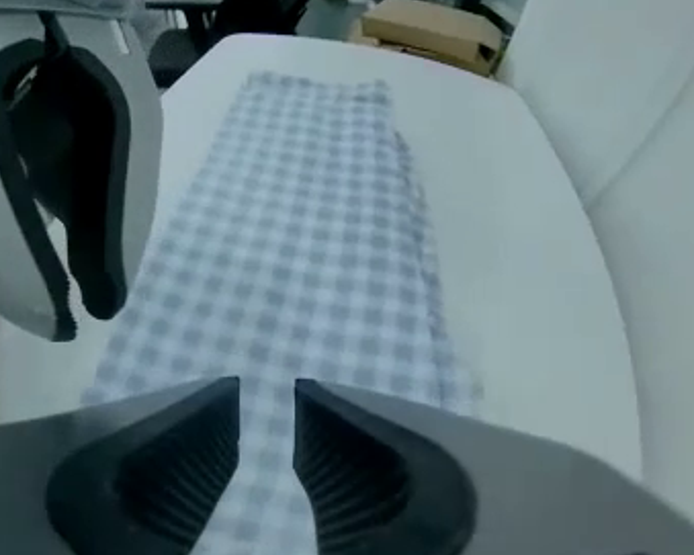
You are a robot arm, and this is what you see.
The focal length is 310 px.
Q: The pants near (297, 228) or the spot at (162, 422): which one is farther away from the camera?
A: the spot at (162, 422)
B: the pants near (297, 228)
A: B
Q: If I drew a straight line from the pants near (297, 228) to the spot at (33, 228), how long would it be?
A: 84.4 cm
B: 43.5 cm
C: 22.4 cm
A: C
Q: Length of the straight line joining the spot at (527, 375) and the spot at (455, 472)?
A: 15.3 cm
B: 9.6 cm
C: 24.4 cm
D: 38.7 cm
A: C
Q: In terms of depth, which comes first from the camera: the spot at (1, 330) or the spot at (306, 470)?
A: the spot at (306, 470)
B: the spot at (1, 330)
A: A
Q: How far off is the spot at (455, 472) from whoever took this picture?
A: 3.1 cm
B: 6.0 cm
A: B
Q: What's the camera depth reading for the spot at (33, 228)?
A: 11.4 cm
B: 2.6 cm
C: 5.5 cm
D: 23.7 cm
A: C
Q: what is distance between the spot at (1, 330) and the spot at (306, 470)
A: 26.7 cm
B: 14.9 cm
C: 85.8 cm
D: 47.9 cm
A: A
